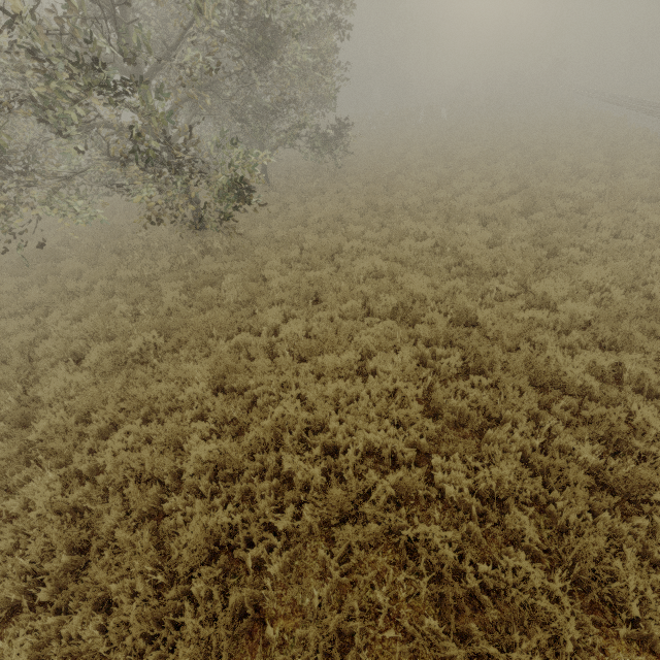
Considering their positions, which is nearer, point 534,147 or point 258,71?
point 258,71

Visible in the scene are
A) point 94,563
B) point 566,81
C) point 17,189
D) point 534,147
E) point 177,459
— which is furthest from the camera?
point 566,81

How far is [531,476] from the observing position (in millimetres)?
4574

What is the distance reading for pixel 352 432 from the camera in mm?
5098

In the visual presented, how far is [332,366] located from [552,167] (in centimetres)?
1652

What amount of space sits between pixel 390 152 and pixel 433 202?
11554mm

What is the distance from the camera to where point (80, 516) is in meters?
4.68

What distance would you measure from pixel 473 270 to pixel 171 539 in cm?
821

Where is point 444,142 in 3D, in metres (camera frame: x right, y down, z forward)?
(8.04, -13.09, 23.08)

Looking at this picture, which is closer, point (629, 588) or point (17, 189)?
point (629, 588)

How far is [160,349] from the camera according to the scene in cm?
738

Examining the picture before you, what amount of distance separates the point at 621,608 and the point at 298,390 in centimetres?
459

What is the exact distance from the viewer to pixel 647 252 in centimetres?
805

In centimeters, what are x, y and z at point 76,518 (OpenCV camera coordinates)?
(-325, 241, 423)

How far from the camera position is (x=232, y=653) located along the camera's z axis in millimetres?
3391

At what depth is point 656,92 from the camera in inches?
1249

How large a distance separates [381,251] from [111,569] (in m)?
9.29

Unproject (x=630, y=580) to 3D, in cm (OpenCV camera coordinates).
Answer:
(294, 245, 323)

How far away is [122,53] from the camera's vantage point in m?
7.12

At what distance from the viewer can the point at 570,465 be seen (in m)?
3.99

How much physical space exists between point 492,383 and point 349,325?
9.93ft

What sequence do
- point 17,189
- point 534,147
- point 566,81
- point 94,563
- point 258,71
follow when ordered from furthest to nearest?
point 566,81 > point 534,147 > point 258,71 > point 17,189 > point 94,563

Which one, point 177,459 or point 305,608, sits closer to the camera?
point 305,608
